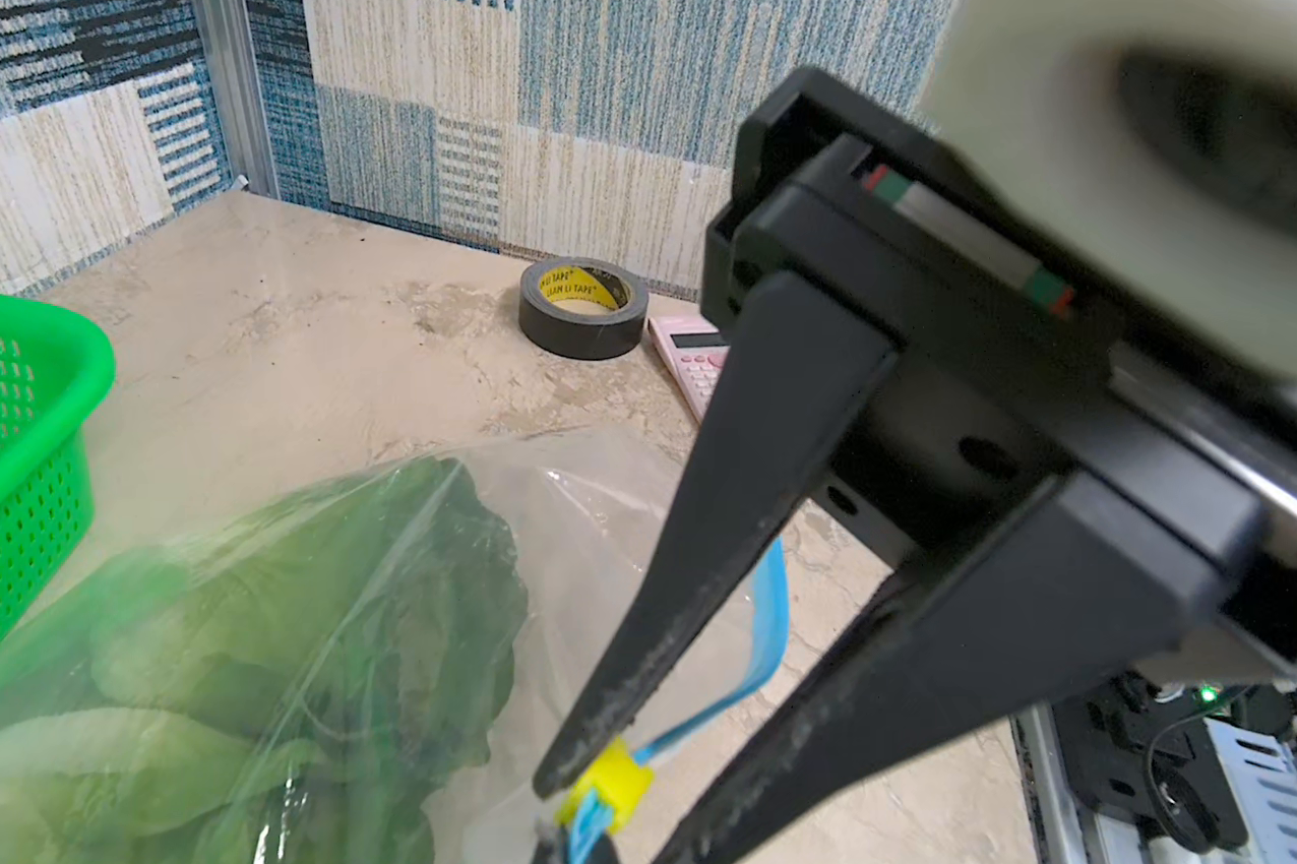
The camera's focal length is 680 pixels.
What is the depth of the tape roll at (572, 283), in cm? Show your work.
True size: about 9.9 cm
Edges: (520, 303), (645, 314)
Apparent size = sqrt((645 - 520)^2 + (314 - 303)^2) = 125 px
Depth = focal length * true size / apparent size = 680 * 9.9 / 125 = 53.9 cm
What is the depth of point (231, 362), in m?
0.493
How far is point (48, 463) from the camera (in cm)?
30.5
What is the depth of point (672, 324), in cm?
56.9
